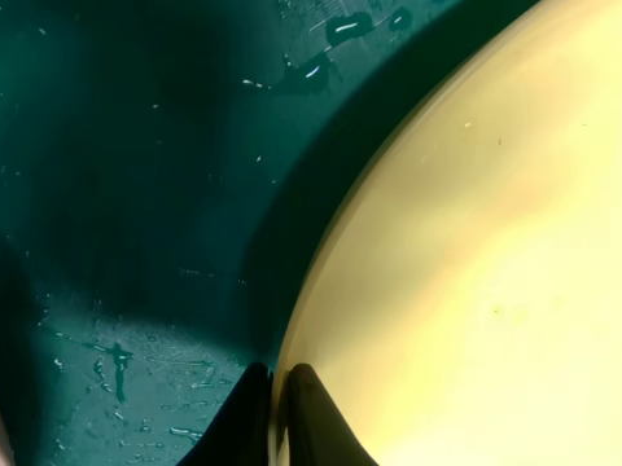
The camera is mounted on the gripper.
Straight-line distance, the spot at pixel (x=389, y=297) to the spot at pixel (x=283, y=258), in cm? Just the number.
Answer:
2.8
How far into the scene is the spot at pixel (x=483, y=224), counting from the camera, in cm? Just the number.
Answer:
10.0
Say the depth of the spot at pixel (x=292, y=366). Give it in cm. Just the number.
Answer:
9.9
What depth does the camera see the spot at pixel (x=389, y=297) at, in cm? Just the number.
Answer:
10.1
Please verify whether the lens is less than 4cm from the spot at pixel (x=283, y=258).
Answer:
No.
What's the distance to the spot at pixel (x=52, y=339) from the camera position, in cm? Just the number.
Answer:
8.6
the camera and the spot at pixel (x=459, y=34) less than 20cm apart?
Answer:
Yes.
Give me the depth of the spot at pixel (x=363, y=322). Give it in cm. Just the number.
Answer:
10.1
